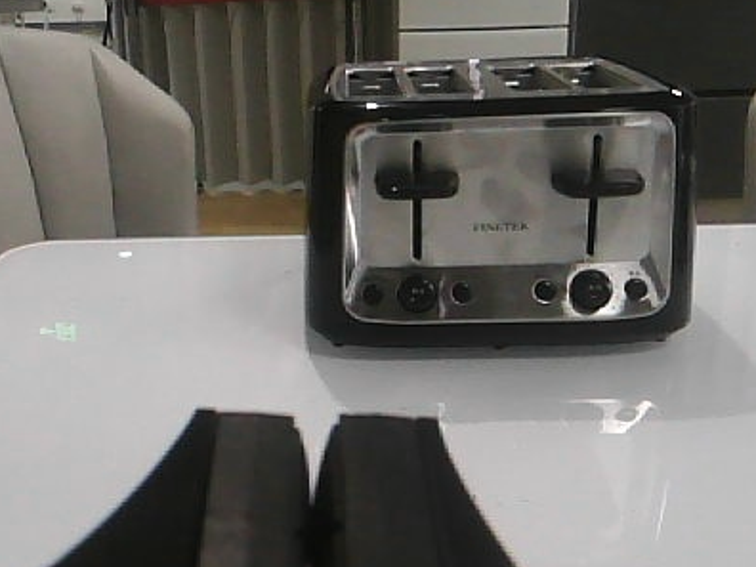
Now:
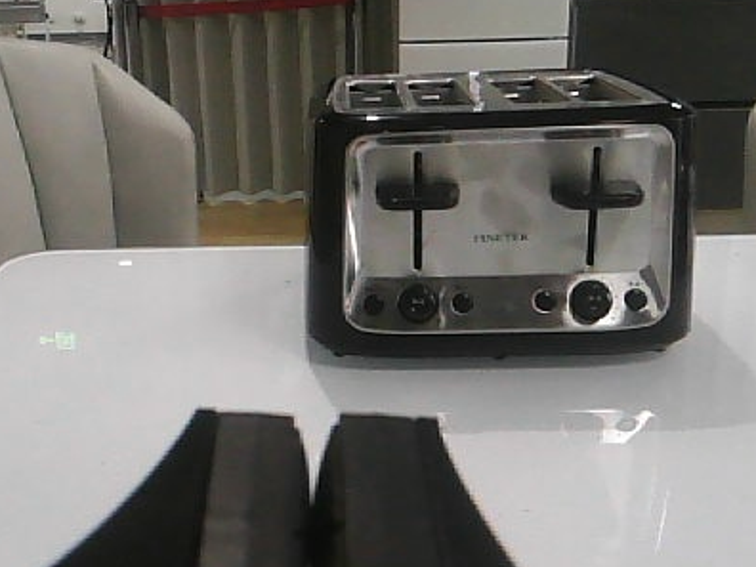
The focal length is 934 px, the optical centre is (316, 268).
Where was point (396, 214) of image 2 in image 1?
[395, 203]
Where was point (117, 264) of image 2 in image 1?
[117, 255]
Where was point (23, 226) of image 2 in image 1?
[23, 217]
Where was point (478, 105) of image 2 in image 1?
[478, 93]
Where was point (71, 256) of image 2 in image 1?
[70, 246]
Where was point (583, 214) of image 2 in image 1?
[583, 203]
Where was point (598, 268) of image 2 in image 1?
[598, 257]
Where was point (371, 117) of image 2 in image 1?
[370, 105]
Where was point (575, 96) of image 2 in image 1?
[576, 83]
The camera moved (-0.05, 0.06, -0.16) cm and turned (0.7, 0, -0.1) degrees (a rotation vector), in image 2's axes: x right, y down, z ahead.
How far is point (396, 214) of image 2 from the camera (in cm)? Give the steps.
Same point in image 1: (395, 203)
Lens distortion: small
Without the rotation = (395, 203) rotated by (-0.7, 0, 0.1) degrees = (395, 215)
Parallax in x = 395 - 396 = -1 px, too small to triangulate
Depth ≈ 61.7 cm
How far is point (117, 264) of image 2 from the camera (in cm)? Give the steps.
Same point in image 1: (117, 255)
Lens distortion: small
Without the rotation = (117, 255) rotated by (-0.7, 0, 0.1) degrees = (117, 266)
Parallax in y = 266 - 264 = 2 px, too small to triangulate
Depth ≈ 89.4 cm
